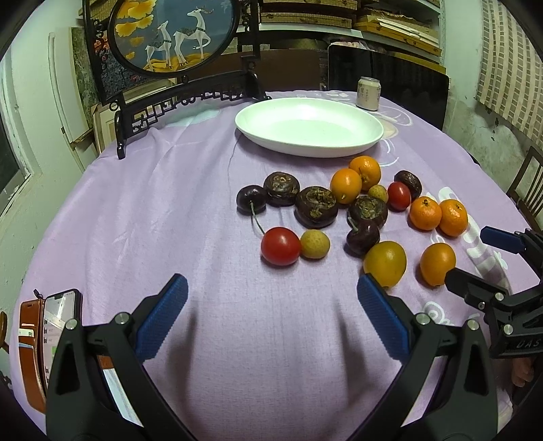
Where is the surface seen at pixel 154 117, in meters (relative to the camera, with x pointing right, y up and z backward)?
(-0.282, 0.236, -0.407)

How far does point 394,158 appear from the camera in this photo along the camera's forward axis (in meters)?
0.287

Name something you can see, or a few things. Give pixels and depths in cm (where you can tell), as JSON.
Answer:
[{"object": "yellow fruit", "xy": [314, 243], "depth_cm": 16.3}, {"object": "drink can", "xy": [369, 92], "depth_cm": 43.6}, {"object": "empty white oval plate", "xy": [309, 125], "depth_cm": 36.4}, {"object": "black stand", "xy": [172, 34]}, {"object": "red tomato", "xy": [280, 245], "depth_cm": 15.5}, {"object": "brown case", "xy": [51, 332]}]

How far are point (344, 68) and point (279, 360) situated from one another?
3293mm

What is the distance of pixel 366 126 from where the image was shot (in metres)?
0.337

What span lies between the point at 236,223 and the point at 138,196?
0.514 ft

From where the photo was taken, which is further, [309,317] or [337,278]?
[337,278]

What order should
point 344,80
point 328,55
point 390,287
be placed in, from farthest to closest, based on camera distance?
point 344,80 → point 328,55 → point 390,287

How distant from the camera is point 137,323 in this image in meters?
0.063

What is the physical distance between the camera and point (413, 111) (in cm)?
132.2

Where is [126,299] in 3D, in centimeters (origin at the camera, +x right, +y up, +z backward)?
(-13.0, -7.6, -14.4)

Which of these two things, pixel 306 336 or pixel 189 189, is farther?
pixel 189 189

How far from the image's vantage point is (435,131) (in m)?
0.372

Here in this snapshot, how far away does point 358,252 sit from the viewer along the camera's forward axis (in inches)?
6.54

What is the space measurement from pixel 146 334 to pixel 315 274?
13.2 cm

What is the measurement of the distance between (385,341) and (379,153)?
0.303 metres

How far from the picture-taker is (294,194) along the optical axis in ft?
0.689

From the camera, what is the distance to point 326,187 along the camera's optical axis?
239 mm
